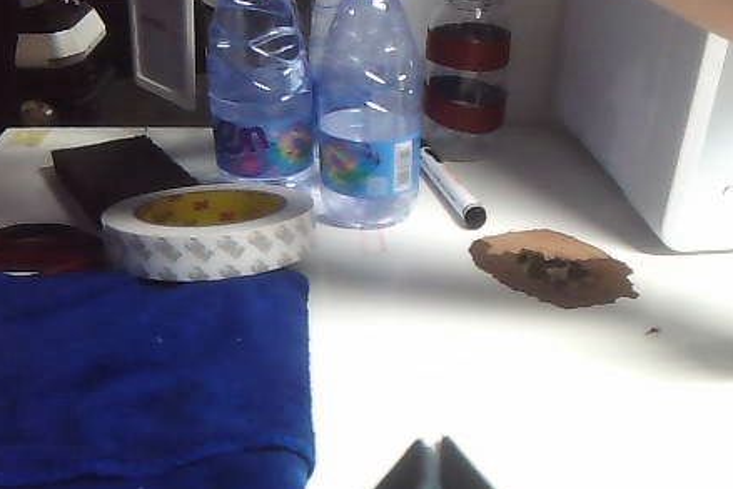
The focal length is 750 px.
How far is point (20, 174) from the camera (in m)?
0.53
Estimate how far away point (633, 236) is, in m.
0.49
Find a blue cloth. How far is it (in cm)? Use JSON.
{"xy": [82, 438], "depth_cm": 29.1}
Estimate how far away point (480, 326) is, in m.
0.40
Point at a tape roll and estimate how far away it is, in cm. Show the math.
Position in the image: (211, 231)
Edge pixels: (106, 243), (312, 222)
Size in the image = sqrt((312 - 106)^2 + (243 - 222)^2) = 207 px
Physical size ≈ 10.6 cm
Distance from the camera = focal length * physical size / size in the image = 750 * 10.6 / 207 = 38.4 cm
